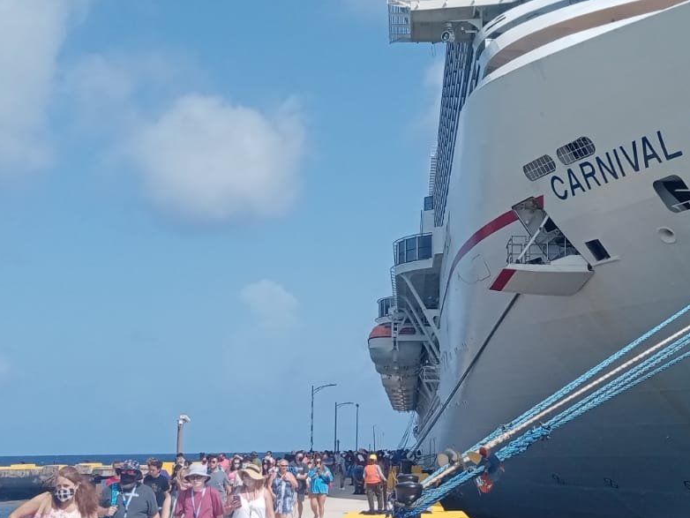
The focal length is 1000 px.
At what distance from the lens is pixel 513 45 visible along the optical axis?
693 inches

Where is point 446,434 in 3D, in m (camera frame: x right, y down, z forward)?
(3.23, 5.57, 31.97)

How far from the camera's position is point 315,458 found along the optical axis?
88.7 feet

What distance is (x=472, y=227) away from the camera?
1893 centimetres

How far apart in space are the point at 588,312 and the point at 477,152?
3.43 m

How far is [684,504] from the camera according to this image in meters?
16.9

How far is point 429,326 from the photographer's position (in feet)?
126

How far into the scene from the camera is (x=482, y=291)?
19279 mm

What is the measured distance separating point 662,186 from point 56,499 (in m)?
9.21

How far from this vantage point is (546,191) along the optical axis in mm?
15285

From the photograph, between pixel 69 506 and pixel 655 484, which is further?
pixel 655 484

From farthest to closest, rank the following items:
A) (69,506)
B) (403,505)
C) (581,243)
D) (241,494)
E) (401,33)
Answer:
(401,33)
(581,243)
(403,505)
(241,494)
(69,506)

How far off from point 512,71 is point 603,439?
669 centimetres

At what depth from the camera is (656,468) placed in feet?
55.4

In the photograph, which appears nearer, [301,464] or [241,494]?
[241,494]

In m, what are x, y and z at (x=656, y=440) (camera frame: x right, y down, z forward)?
(5.06, 2.95, 16.19)

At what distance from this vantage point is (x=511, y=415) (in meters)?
20.9

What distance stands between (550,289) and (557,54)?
3772 millimetres

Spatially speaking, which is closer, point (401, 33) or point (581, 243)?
point (581, 243)

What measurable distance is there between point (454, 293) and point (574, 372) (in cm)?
663

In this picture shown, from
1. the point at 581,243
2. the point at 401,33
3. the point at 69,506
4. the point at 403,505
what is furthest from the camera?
the point at 401,33

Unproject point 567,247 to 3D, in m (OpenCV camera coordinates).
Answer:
(3.50, -0.18, 15.61)

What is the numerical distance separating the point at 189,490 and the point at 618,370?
20.1 feet
